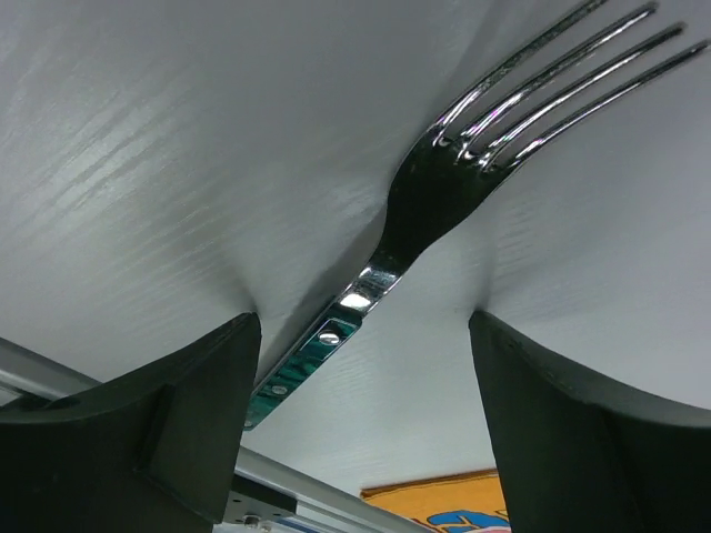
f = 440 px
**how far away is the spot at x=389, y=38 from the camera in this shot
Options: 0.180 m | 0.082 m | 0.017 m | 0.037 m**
0.082 m

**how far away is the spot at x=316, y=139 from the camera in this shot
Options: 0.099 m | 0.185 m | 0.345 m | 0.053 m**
0.099 m

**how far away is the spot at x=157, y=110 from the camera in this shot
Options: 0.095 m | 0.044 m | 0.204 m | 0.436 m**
0.095 m

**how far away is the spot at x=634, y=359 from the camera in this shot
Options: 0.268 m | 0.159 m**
0.159 m

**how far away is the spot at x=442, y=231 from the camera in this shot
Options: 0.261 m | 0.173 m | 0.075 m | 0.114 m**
0.114 m

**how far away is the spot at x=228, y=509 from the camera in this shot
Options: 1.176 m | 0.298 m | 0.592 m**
0.298 m

